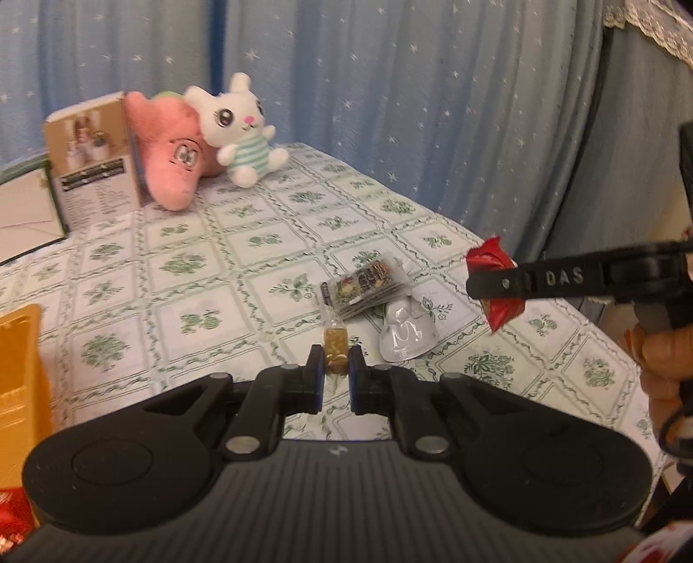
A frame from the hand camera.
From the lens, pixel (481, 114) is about 86.8cm away.
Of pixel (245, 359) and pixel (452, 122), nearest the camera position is pixel (245, 359).
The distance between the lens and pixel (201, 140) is 45.3cm.
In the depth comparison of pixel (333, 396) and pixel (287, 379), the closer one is pixel (287, 379).
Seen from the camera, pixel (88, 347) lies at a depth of 23.3cm.
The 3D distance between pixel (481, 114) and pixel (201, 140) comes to 83.9cm.
